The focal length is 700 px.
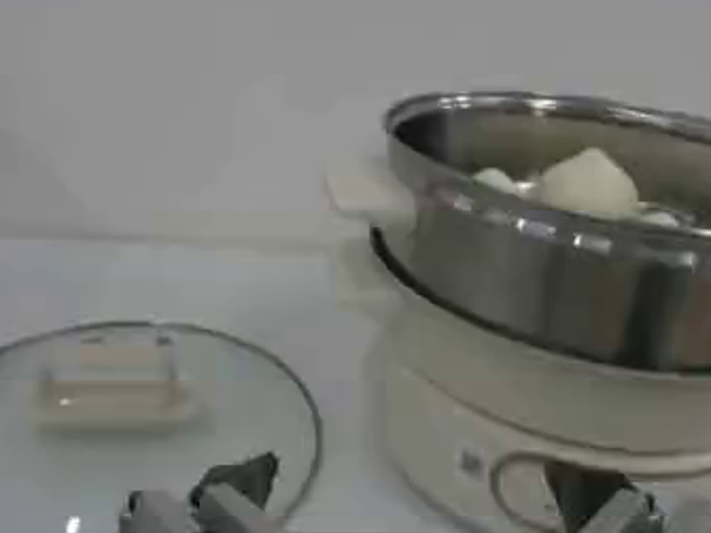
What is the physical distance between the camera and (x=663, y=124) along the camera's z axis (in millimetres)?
521

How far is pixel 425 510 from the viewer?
445 millimetres

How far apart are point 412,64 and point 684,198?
301 millimetres

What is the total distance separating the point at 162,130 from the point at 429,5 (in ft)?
0.964

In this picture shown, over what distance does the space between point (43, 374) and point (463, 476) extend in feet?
0.910

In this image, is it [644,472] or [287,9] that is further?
[287,9]

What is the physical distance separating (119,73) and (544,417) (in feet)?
1.772

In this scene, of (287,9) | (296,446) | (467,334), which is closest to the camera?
(467,334)

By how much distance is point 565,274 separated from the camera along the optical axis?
320 millimetres

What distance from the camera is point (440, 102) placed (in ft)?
1.641

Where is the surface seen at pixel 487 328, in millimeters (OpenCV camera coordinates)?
(67, 32, 354)

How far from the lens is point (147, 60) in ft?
2.279

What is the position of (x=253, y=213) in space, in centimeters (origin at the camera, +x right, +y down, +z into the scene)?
(-10.9, -5.7, 76.9)

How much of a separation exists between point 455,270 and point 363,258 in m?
0.100

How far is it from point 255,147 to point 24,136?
234 millimetres

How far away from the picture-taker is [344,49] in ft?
2.272

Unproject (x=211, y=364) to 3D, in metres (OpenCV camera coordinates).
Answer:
(-0.117, 0.080, 0.574)

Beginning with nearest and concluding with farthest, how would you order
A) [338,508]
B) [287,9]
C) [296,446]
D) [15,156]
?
[338,508], [296,446], [287,9], [15,156]

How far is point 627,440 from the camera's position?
1.185 feet

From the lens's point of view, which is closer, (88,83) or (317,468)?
(317,468)

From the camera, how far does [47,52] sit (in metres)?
0.690

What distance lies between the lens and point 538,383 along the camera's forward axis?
1.175 feet
